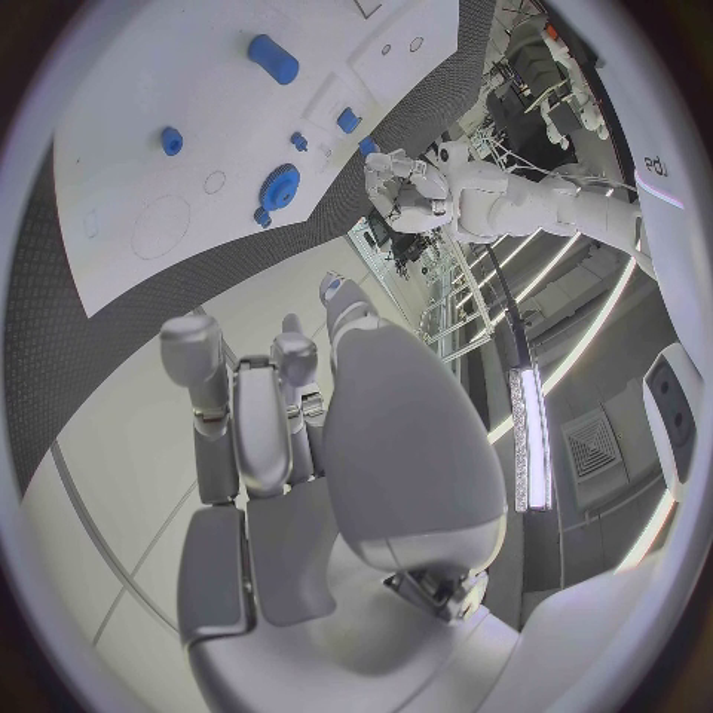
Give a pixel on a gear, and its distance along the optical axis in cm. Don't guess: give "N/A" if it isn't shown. x=278, y=186, 22 centimetres
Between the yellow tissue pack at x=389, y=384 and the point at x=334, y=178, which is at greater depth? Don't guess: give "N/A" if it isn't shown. N/A
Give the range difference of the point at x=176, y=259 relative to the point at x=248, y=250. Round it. about -14 centimetres
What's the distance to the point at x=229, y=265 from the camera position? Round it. about 30 centimetres
